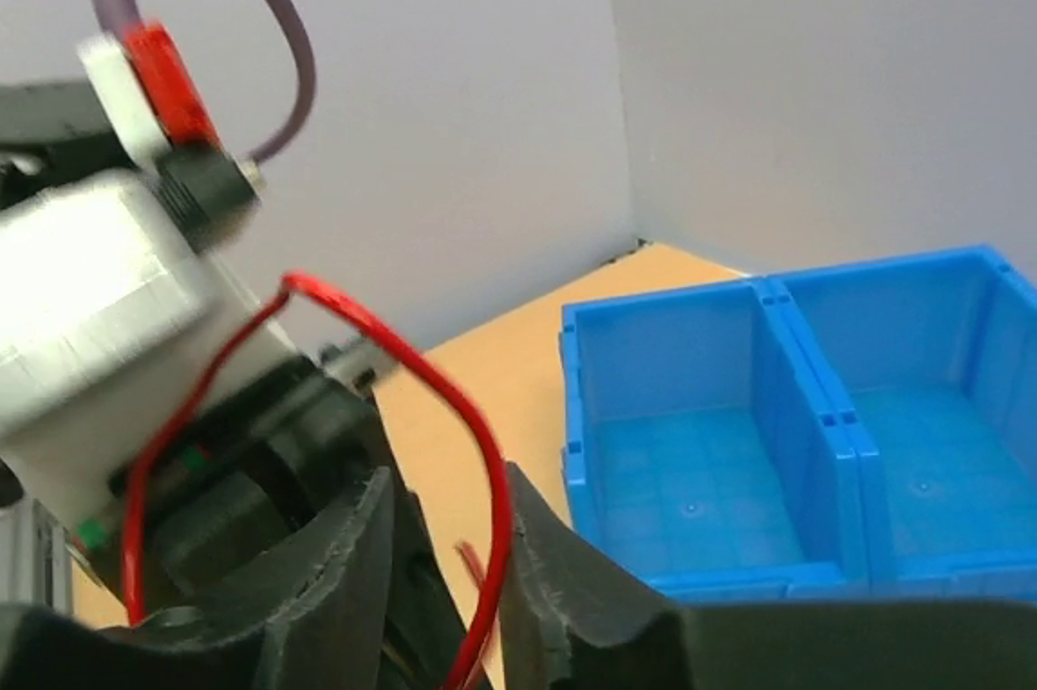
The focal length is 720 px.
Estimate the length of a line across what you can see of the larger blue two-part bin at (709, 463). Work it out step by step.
True span ~ 15.2 cm
Edges: (564, 467), (845, 432)
Span in the image = sqrt((845 - 564)**2 + (467 - 432)**2) = 283 px
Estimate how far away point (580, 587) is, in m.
0.08
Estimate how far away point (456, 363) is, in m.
0.72
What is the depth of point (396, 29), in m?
0.67
